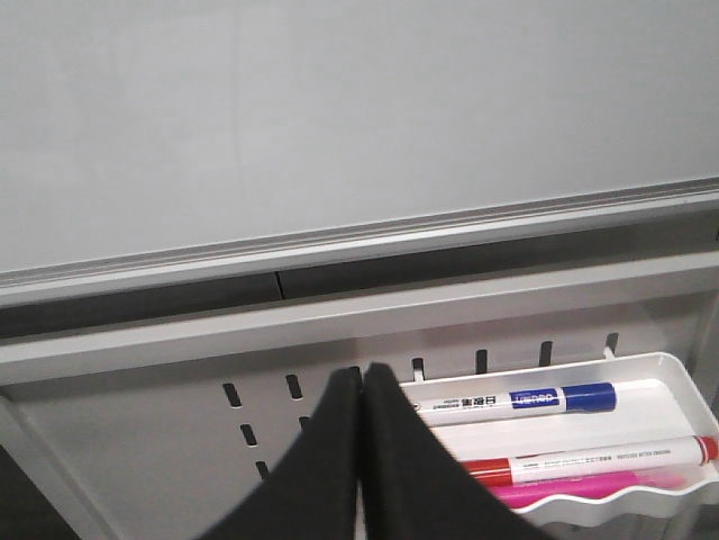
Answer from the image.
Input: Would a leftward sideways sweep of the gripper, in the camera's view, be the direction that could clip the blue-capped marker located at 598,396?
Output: no
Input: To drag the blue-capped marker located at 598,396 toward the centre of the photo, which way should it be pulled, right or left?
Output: left
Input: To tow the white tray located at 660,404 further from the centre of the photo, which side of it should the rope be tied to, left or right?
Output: right
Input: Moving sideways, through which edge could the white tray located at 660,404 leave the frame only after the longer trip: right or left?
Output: left
